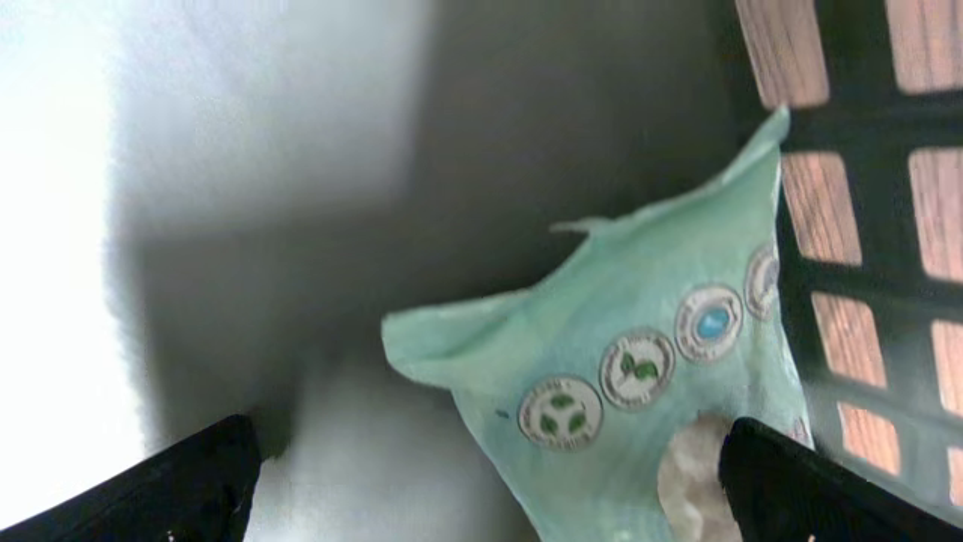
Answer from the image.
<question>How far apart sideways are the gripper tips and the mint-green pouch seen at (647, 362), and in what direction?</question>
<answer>right by 29 millimeters</answer>
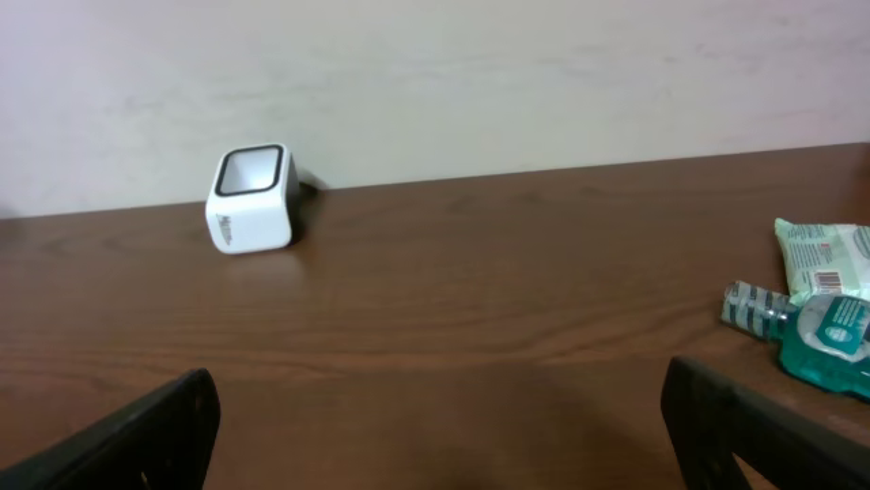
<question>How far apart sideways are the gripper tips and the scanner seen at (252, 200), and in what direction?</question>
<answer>left by 188 millimeters</answer>
